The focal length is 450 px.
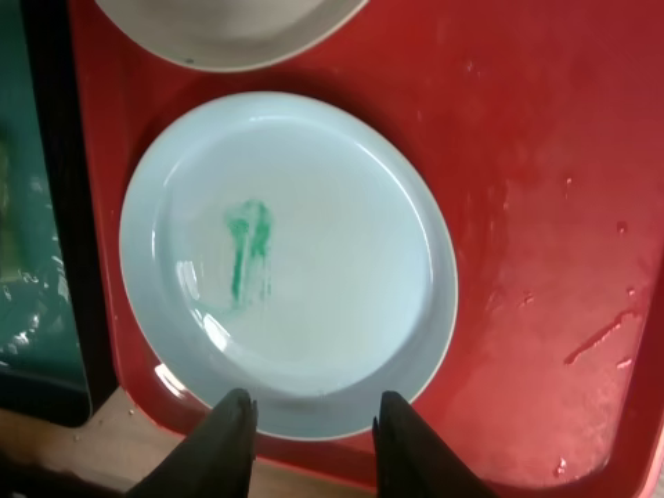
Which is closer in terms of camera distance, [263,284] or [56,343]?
[263,284]

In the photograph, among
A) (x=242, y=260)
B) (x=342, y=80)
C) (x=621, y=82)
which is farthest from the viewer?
(x=242, y=260)

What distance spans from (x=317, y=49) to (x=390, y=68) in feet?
0.122

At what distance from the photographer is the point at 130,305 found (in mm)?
263

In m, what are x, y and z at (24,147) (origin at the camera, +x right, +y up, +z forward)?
(-0.197, 0.065, 0.275)

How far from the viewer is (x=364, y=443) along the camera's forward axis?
264 mm

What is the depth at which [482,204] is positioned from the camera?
8.32 inches

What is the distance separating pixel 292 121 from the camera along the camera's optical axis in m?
0.220

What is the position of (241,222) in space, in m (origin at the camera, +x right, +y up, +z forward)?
(-0.050, 0.015, 0.246)

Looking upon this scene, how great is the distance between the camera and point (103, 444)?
1.110ft

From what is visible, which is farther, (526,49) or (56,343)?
(56,343)

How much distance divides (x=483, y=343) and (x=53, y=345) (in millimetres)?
292

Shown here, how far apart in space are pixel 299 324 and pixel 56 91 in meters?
0.179

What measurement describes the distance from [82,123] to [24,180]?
0.258 ft

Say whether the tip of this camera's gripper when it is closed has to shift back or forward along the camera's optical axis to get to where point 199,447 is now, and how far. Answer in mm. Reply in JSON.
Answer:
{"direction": "back", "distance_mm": 29}

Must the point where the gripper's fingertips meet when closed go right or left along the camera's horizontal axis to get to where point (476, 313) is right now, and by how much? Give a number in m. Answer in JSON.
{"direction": "right", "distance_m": 0.076}

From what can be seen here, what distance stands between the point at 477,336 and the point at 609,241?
0.073 meters

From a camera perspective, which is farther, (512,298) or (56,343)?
(56,343)

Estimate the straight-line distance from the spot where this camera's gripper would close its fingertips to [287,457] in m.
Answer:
0.200

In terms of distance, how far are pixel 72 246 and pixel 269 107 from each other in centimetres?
13.7

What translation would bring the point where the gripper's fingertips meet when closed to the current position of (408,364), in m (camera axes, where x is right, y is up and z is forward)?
(0.045, -0.027, 0.145)

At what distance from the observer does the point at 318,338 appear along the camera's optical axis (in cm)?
25.3

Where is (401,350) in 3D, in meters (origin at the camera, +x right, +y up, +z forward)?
(0.037, -0.054, 0.240)

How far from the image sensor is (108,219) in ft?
0.841

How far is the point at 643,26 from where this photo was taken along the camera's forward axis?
0.179 meters

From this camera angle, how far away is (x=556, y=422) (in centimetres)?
22.8

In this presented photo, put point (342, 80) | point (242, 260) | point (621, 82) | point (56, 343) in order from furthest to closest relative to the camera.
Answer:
1. point (56, 343)
2. point (242, 260)
3. point (342, 80)
4. point (621, 82)
